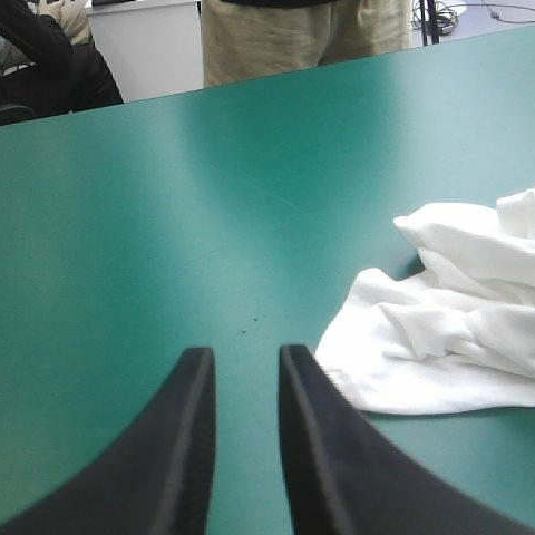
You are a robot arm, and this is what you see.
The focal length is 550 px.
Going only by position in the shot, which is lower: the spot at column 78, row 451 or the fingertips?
the spot at column 78, row 451
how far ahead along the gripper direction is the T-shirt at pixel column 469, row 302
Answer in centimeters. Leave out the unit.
21.2
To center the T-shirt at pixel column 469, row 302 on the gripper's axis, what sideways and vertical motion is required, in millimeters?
145 to the right and 90 down
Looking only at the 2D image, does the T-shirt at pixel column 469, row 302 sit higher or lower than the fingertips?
higher
